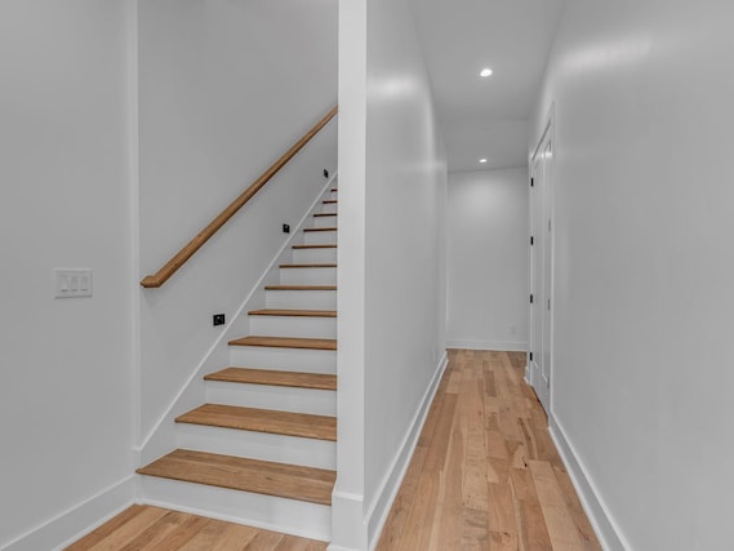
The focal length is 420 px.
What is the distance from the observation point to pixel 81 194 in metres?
1.73

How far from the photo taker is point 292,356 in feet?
8.12

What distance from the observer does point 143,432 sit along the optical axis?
6.57 ft

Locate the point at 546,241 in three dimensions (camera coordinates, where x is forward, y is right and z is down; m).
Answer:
(3.41, 1.41, -0.26)

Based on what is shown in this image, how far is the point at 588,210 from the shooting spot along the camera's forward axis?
209 cm

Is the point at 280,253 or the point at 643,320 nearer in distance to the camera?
the point at 643,320

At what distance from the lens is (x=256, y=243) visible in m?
2.99

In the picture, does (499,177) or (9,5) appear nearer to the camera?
(9,5)

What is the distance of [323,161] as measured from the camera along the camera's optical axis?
14.2 feet

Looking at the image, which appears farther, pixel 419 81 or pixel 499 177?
pixel 499 177

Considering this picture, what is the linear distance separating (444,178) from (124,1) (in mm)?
3710

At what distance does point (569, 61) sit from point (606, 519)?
2.38m

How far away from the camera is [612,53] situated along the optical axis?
174cm

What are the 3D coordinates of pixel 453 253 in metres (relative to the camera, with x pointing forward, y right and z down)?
(6.60, 1.32, -0.34)

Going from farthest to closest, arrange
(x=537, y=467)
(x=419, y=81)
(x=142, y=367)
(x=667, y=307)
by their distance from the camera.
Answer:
(x=419, y=81) > (x=537, y=467) > (x=142, y=367) > (x=667, y=307)

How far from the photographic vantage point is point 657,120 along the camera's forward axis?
1.30 metres

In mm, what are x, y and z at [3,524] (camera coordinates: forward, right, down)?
(1437, -1272, 870)

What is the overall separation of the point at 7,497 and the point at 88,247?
959 mm

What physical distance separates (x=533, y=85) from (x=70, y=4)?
135 inches

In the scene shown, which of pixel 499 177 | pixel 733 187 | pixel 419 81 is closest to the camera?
pixel 733 187

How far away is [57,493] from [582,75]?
121 inches

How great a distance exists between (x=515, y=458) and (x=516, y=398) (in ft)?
4.51

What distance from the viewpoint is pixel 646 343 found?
1370 mm
